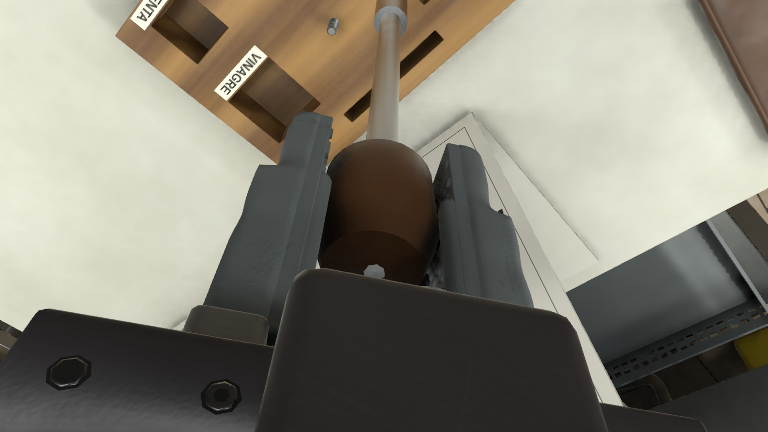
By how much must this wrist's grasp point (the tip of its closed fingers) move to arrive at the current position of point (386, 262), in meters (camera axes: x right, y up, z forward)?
(0.002, -0.024, -0.037)

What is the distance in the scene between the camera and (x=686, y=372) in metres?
1.960

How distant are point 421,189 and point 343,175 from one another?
19mm

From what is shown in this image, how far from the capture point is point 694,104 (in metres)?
0.393

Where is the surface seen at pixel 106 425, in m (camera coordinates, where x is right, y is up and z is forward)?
(-0.031, -0.023, 0.060)

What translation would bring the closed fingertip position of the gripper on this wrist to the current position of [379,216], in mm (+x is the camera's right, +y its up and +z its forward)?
(0, -13, -37)

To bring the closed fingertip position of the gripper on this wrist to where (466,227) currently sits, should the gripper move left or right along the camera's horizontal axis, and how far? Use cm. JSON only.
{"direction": "right", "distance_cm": 2.0}

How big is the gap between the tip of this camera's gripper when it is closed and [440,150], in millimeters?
252

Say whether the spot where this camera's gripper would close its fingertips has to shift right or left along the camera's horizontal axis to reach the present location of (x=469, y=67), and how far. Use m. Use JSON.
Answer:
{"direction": "right", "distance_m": 0.061}

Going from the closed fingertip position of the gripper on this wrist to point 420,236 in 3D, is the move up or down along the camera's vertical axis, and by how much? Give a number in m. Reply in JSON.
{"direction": "down", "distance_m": 0.018}

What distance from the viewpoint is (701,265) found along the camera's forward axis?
4.517 ft

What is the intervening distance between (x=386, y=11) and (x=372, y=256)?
16.9 cm

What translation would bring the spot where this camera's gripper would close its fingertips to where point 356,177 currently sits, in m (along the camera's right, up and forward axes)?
(-0.005, -0.004, -0.029)

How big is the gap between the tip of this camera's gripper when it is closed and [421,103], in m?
0.251

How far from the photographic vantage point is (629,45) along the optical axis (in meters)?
0.368

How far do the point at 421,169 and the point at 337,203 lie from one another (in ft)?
0.088

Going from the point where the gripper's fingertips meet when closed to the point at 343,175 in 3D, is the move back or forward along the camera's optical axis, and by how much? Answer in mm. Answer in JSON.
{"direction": "back", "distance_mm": 26}

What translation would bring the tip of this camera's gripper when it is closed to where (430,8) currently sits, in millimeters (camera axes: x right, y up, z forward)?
(29, 110, 166)

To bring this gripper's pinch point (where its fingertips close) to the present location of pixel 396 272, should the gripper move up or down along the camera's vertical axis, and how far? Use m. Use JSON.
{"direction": "down", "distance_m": 0.026}

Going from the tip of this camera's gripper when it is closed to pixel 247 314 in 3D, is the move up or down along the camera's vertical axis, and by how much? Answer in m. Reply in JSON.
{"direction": "down", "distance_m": 0.029}
